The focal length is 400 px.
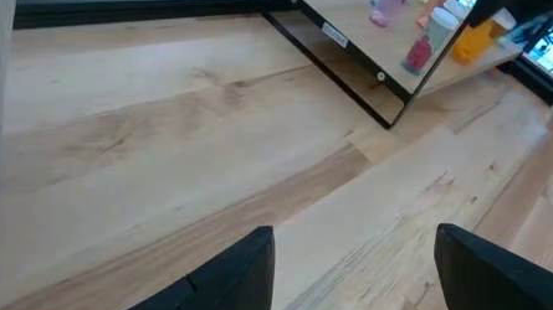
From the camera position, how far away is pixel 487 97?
550 mm

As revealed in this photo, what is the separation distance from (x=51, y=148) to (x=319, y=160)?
0.602 ft

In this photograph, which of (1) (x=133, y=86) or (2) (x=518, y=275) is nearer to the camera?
(2) (x=518, y=275)

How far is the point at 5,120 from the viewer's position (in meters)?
0.252

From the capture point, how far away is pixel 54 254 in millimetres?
207

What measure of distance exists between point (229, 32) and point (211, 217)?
225mm

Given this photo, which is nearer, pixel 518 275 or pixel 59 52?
pixel 518 275

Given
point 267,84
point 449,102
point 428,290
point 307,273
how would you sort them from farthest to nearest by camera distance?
point 449,102
point 267,84
point 428,290
point 307,273

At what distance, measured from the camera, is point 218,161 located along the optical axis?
287mm

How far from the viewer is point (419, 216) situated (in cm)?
31.9

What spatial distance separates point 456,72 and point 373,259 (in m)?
0.282

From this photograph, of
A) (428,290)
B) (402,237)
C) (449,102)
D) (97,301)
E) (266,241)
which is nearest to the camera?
(266,241)

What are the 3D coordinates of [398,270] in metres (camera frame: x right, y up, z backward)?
(0.086, -0.082, -0.273)

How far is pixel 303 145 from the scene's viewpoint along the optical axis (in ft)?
1.087

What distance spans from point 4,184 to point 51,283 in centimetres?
6.5

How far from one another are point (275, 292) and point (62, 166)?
0.466 feet

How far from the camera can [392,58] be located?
40.3 centimetres

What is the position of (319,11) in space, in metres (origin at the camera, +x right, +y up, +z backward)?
(0.046, 0.147, -0.418)

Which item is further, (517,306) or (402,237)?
(402,237)

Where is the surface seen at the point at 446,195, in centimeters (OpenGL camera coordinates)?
(15.6, -3.7, -35.3)

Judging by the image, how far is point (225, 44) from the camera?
39.4 cm

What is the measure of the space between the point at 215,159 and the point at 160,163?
3.7 cm

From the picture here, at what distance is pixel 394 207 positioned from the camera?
31.7 cm
